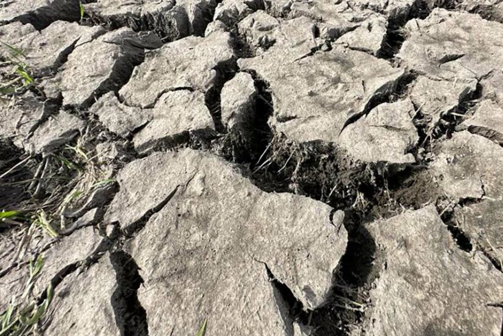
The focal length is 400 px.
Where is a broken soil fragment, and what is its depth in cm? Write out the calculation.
Pixel: (323, 90)
Edges: (273, 99), (402, 74)
Size in pixels = √((402 − 273)² + (99 − 74)²) = 131 px
Real size ≈ 20.0 cm
Distance = focal length × real size / size in pixels = 400 × 20.0 / 131 = 61.1 cm
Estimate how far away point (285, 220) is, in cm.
48.5
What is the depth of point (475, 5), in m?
0.742
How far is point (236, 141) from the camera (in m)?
0.573
